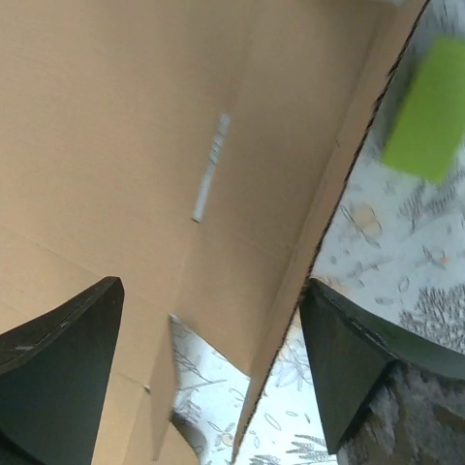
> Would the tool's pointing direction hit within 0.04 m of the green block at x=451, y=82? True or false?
false
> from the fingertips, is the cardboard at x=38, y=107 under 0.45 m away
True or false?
true
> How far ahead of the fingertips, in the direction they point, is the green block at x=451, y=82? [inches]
3 in
